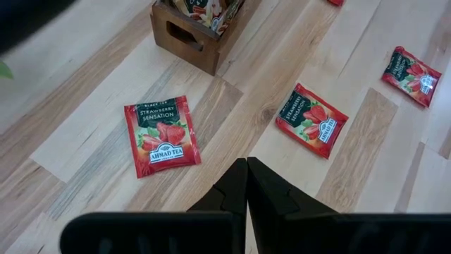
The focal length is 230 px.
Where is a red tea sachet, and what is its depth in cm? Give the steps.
Position in the image: (165, 149)
Endpoints: (156, 102), (169, 167)
Span in the image = √((169 - 156)² + (167 - 102)²) = 66 px
True span ≈ 6.9 cm
Distance from the camera = focal length · true span / span in the image = 230 · 6.9 / 66 = 24.0 cm
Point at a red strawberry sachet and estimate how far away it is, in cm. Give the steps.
Position in the image: (407, 73)
Endpoints: (390, 62), (435, 90)
Span in the image = √((435 - 390)² + (90 - 62)²) = 53 px
True span ≈ 7.4 cm
Distance from the camera = focal length · true span / span in the image = 230 · 7.4 / 53 = 32.1 cm
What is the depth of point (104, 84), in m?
0.242
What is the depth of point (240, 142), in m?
0.252
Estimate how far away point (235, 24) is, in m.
0.237
